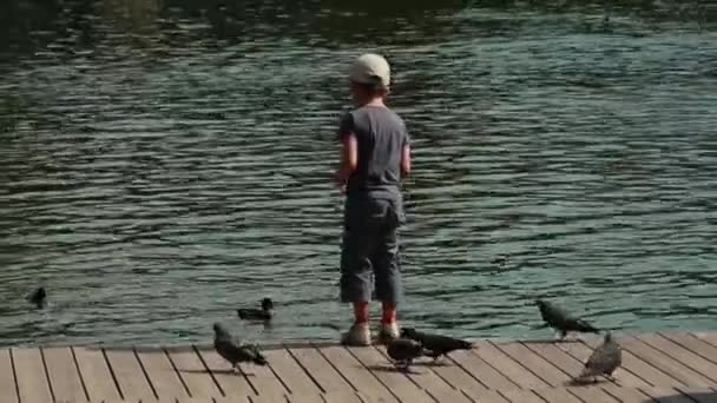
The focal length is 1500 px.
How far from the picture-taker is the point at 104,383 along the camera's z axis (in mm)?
11039

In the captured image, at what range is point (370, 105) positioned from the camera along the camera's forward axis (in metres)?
11.9

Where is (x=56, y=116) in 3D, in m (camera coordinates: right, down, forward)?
(-7.66, -2.17, 37.91)

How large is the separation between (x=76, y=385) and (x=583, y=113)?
90.7 ft

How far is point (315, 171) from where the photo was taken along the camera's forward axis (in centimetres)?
2962

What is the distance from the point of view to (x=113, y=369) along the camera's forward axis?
1145 cm

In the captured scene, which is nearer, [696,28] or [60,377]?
[60,377]

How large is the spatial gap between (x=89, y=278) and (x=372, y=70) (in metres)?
11.0

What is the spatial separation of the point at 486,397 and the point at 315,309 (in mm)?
9319

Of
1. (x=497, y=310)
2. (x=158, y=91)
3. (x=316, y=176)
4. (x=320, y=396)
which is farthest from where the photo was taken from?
(x=158, y=91)

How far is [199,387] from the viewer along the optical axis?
11.0m

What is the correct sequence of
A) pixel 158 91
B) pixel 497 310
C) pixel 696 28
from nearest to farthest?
pixel 497 310 → pixel 158 91 → pixel 696 28

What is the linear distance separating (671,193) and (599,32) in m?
32.7

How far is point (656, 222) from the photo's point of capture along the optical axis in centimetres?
2461

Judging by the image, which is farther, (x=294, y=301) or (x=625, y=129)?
(x=625, y=129)

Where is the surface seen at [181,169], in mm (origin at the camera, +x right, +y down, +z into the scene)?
(-3580, -654, 30188)

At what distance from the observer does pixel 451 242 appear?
23547 mm

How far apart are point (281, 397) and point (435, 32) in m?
49.8

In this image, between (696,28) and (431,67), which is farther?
(696,28)

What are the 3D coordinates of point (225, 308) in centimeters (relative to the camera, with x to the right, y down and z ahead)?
(-177, 143, 2002)

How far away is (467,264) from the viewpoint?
72.3 feet

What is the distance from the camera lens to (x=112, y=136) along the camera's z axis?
34.4 m

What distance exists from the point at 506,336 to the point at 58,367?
25.2 ft
